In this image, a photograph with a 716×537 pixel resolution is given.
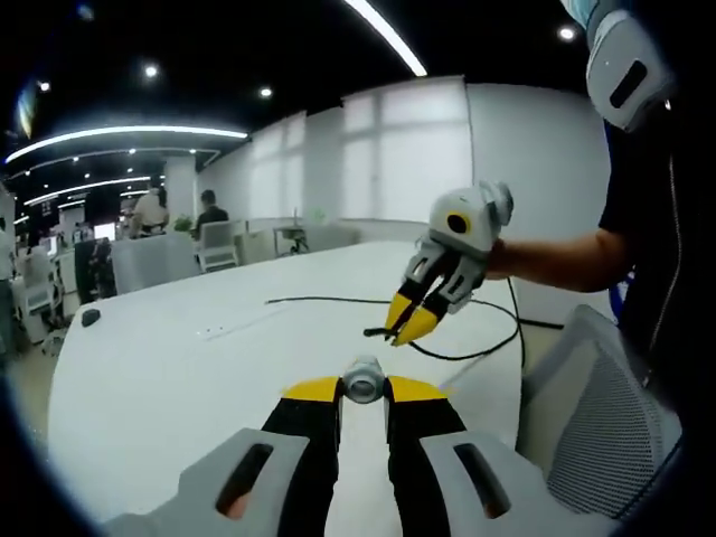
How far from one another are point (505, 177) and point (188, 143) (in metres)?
6.003

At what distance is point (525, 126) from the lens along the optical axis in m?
1.692

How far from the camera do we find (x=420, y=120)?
7.542ft

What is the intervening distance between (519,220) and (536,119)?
1.185 meters

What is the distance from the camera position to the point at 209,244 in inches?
97.40

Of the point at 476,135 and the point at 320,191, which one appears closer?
the point at 476,135

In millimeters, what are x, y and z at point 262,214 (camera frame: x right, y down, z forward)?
(-1869, -1072, 4073)

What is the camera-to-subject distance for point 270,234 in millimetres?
3738

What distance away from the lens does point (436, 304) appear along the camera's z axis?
0.755 ft

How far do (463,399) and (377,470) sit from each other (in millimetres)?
174

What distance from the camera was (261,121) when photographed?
360.1 cm

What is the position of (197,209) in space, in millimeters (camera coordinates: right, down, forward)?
(-4092, -1534, 4710)

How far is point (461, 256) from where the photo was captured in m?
0.256

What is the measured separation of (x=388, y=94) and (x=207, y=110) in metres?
3.132

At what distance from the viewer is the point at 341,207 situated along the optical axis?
3140 mm

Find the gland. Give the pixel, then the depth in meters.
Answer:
(364, 382), 0.111 meters

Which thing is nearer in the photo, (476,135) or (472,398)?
(472,398)

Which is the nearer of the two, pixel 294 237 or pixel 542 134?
pixel 542 134
